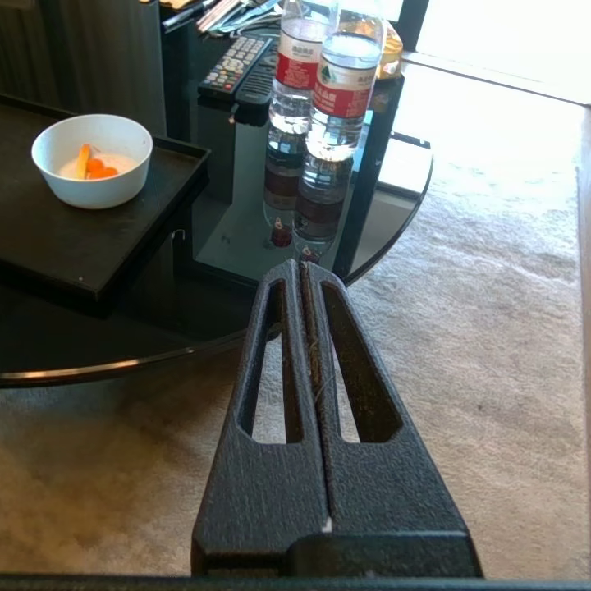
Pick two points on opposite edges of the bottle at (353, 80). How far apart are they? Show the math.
True span ~ 6.1 cm
Edges: (318, 71), (372, 85)
Apparent span = sqrt((372 - 318)**2 + (85 - 71)**2) = 56 px
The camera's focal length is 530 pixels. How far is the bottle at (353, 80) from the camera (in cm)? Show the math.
Depth = focal length * true span / apparent span = 530 * 6.1 / 56 = 57.7 cm
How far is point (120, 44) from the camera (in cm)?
81.3
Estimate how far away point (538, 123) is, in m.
1.617
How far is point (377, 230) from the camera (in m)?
0.579
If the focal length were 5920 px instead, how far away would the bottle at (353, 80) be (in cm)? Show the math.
Depth = focal length * true span / apparent span = 5920 * 6.1 / 56 = 644.9 cm
